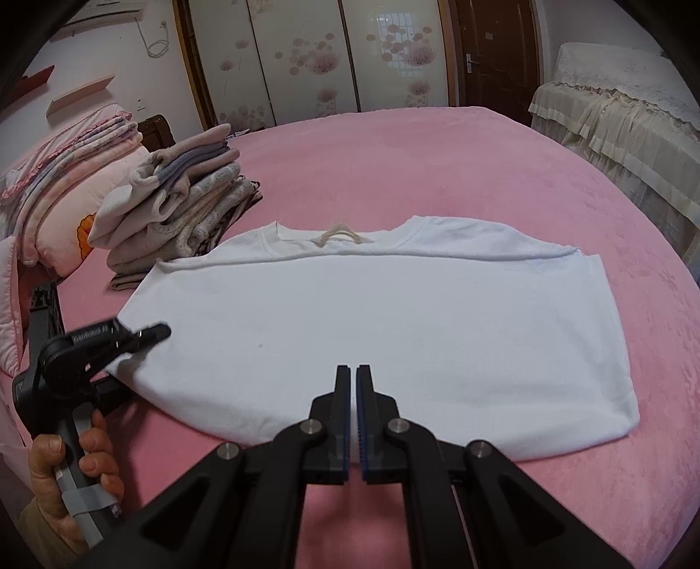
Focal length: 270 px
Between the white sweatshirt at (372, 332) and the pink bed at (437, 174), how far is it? about 32.8 cm
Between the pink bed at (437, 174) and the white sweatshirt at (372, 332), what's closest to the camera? the white sweatshirt
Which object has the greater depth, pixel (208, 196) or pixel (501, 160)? pixel (501, 160)
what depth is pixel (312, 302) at about 21.1 cm
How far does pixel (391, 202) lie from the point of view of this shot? about 33.5 cm
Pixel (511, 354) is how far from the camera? about 15.3 cm
